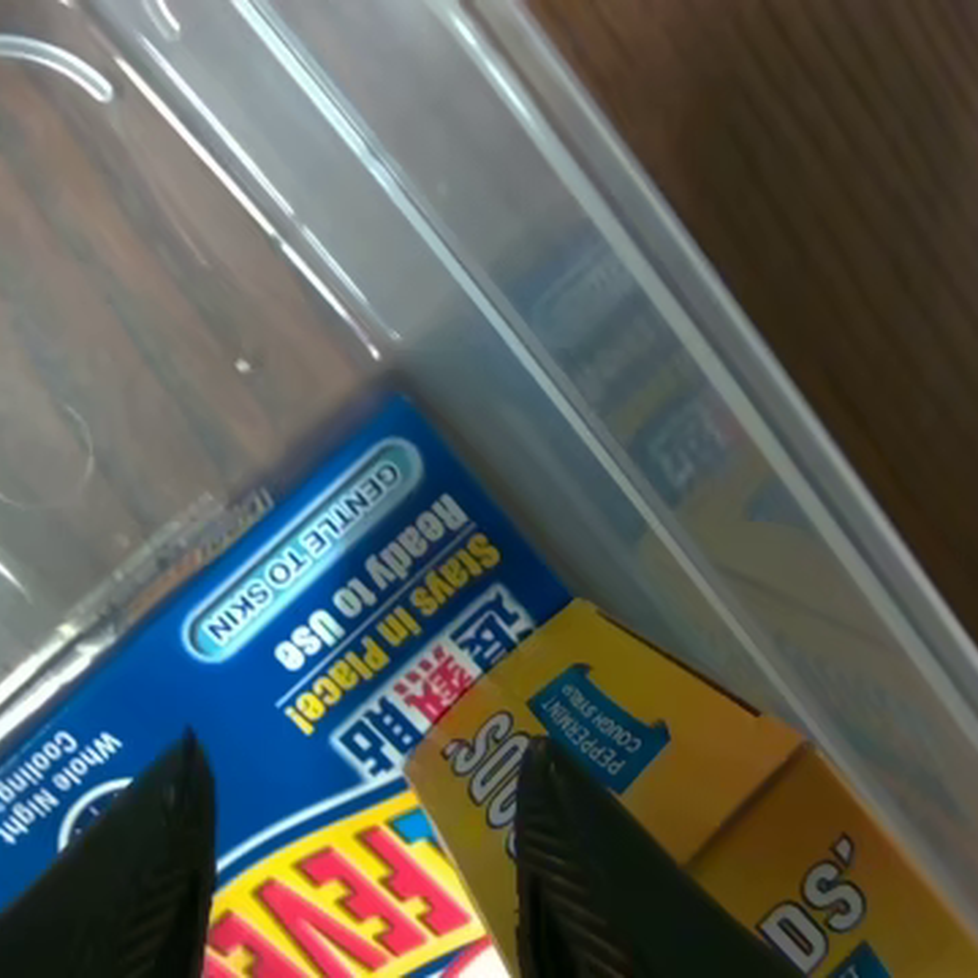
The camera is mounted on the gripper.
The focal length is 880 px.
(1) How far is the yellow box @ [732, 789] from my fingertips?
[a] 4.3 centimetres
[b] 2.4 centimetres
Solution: a
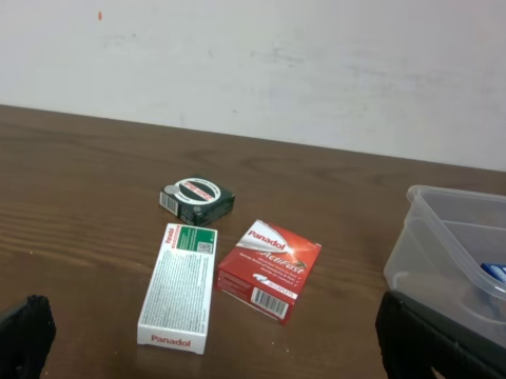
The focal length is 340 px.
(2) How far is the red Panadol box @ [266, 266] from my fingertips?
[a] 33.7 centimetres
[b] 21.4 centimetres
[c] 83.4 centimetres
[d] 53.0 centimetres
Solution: b
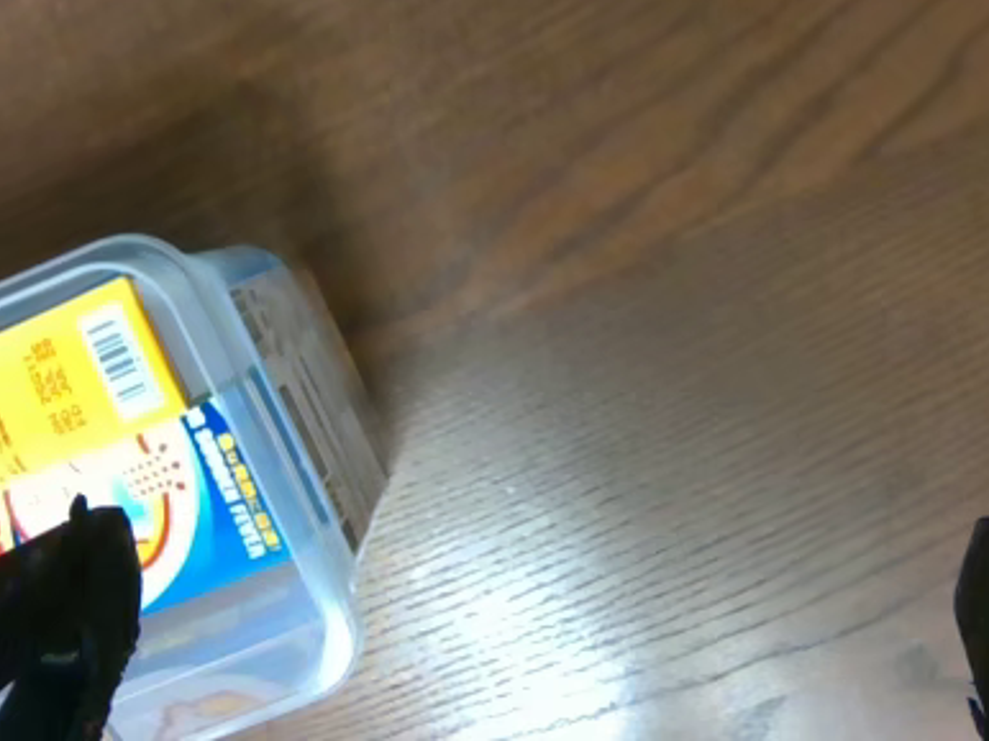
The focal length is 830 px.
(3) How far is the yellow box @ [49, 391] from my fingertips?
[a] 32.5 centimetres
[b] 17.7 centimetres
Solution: b
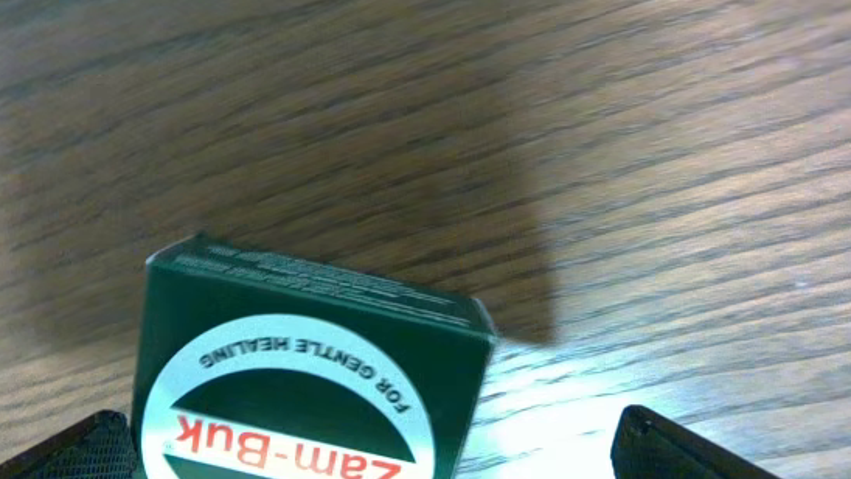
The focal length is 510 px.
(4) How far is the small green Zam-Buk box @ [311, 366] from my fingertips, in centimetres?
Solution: 1.7 centimetres
